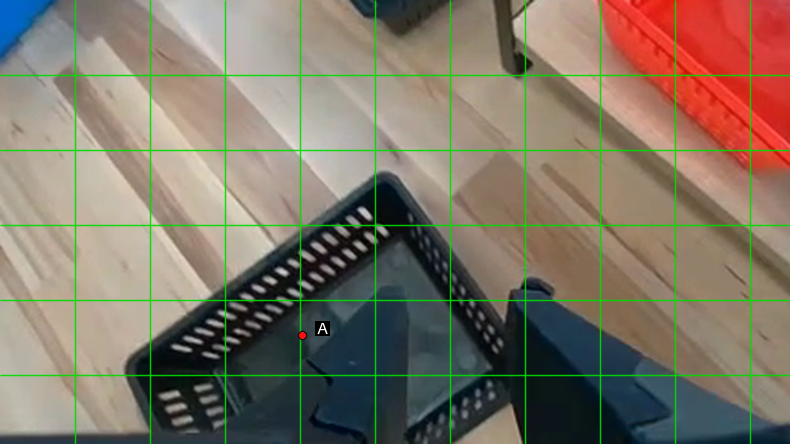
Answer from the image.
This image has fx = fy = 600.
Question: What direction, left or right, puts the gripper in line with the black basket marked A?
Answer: The black basket marked A? left.

